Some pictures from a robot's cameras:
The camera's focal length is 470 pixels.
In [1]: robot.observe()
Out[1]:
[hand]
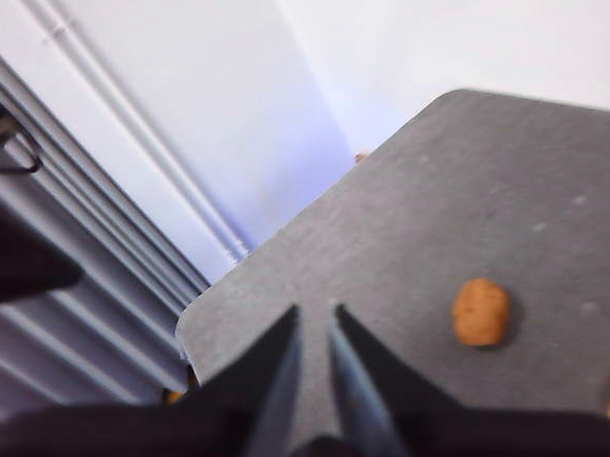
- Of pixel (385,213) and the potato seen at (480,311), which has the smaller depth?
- The potato seen at (480,311)
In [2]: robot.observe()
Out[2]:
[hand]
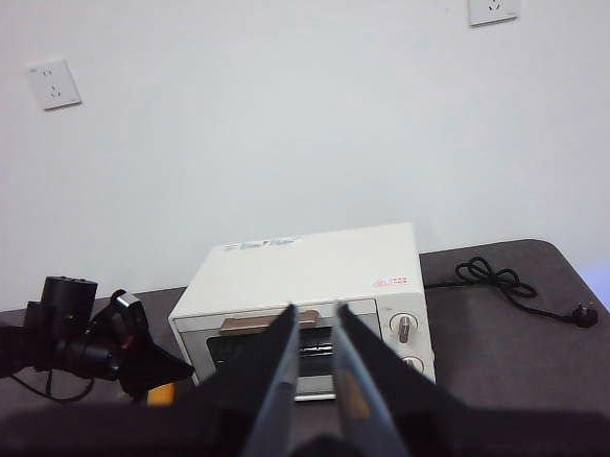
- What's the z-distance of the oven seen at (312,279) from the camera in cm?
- 68.3 centimeters
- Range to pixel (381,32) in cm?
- 88.8 centimeters
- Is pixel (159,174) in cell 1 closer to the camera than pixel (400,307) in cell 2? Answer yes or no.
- No
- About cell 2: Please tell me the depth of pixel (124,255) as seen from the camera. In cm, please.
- 114.2 centimeters
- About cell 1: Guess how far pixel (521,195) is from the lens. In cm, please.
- 71.2 centimeters
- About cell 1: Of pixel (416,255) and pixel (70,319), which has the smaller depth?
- Pixel (416,255)
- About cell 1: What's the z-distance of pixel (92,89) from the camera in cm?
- 118.5 centimeters
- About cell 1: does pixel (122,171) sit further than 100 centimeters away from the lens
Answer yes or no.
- Yes
